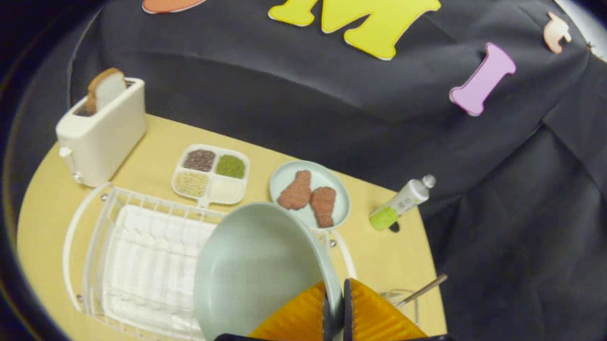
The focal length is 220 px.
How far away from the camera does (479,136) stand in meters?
0.63

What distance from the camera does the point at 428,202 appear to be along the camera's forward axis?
912mm

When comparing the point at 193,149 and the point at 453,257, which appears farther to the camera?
the point at 453,257

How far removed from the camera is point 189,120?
2.059 feet

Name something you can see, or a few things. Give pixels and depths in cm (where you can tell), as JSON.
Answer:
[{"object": "spoon handle", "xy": [422, 291], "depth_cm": 30.5}, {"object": "white dish rack", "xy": [126, 265]}, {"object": "wooden table", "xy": [391, 258], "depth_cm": 49.1}, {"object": "plate", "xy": [255, 272], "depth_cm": 19.6}, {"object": "toaster", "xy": [102, 129]}, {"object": "little bottle", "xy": [403, 202], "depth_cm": 47.9}]

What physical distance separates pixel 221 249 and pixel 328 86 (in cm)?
52.1

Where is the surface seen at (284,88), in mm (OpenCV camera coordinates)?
(-58, -255, 573)

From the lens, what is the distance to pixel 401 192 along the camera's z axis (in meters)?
0.48

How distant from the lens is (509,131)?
1.907 feet

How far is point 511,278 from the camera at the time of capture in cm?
45.6

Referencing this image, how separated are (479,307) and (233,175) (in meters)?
1.05

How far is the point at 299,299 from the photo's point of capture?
109 mm

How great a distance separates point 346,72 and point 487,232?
87.8 cm

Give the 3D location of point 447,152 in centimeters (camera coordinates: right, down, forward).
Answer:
(52.5, -9.1, 70.7)

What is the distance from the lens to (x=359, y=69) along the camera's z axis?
526 mm

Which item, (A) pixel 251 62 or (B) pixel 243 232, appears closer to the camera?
(B) pixel 243 232

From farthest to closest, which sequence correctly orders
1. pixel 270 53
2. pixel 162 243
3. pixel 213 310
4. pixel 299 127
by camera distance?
pixel 299 127 → pixel 270 53 → pixel 162 243 → pixel 213 310

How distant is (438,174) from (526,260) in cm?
56.5
